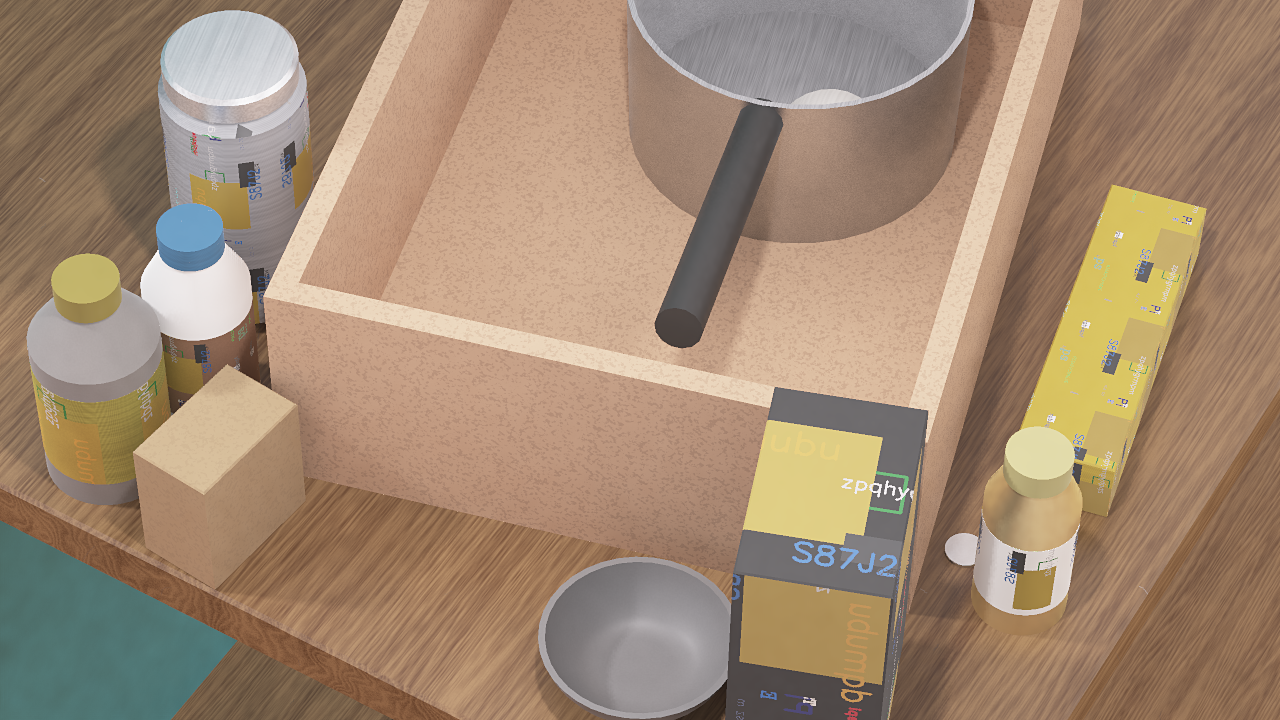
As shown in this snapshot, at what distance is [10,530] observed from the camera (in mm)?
2288

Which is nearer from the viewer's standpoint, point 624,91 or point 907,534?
point 907,534

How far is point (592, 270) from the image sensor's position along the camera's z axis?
180.4cm

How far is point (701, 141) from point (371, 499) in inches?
9.47

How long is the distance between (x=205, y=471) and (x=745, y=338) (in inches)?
11.36

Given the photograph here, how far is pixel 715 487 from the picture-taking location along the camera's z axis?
1.642 metres

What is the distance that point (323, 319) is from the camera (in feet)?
5.352

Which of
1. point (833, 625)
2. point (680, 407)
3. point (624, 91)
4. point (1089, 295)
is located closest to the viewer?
point (833, 625)

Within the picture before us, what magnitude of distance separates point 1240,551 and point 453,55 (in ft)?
3.571

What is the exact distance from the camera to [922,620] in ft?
5.473

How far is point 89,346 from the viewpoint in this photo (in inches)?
64.50

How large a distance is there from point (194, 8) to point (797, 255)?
1.165 ft

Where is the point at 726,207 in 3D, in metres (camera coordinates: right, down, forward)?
(0.039, -0.069, 1.680)

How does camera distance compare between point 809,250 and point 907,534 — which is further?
point 809,250

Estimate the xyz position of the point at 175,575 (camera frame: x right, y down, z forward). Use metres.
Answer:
(-0.211, 0.098, 1.681)

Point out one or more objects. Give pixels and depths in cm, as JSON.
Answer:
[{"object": "coin", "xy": [961, 549], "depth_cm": 169.3}, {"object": "box", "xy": [825, 560], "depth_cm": 148.4}]

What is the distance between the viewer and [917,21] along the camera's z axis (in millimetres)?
1884

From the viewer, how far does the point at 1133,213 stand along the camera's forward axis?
1.791m
